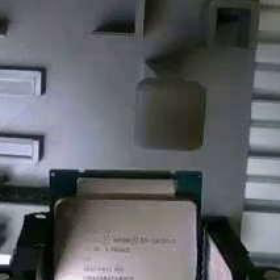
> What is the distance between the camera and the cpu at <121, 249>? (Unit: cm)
14.2
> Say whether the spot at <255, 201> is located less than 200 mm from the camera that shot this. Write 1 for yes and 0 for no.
0
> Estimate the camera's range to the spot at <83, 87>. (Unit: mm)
348
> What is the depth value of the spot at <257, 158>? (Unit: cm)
37.1
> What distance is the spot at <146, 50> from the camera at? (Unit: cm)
34.6
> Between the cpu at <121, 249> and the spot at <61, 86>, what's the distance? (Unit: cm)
22.1
